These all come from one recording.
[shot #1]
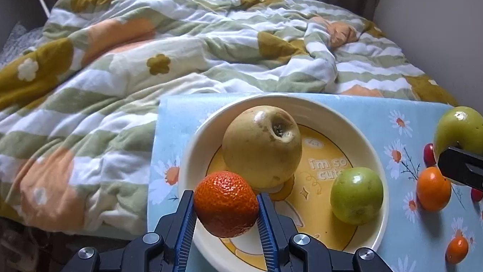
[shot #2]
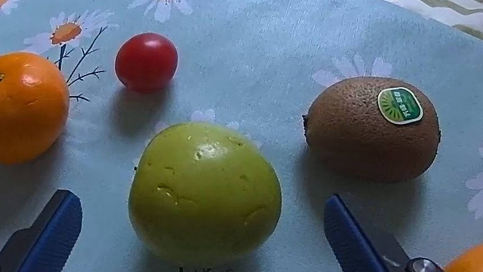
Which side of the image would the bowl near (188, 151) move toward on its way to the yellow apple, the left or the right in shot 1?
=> Right
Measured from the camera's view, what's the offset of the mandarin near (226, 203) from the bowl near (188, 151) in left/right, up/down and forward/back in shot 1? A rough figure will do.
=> Right by 1 inch, down by 1 inch, back by 4 inches
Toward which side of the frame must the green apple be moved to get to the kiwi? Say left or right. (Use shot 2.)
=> Right
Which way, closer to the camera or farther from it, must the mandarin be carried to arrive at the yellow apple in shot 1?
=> Farther
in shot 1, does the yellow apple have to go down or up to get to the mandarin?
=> Down
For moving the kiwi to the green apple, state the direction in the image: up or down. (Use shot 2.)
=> Down
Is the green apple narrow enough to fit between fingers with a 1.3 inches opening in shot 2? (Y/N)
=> N
